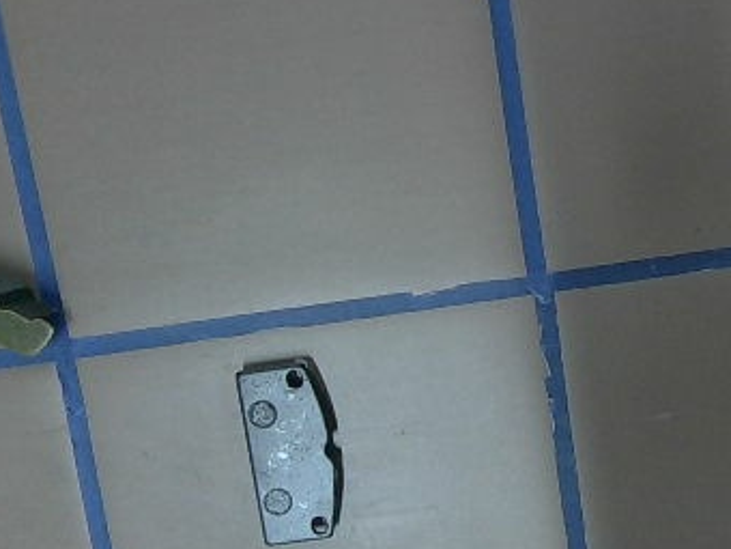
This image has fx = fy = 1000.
<question>For this image, determine the depth of the spot at (x=682, y=440). [centimeters] A rough figure will do.</question>
<answer>Roughly 48 cm</answer>
<question>For this image, determine the depth of the spot at (x=469, y=246). [centimeters] A rough figure will do.</question>
<answer>Roughly 48 cm</answer>
<question>For this image, determine the depth of the spot at (x=600, y=414). [centimeters] A rough figure will do.</question>
<answer>Roughly 48 cm</answer>
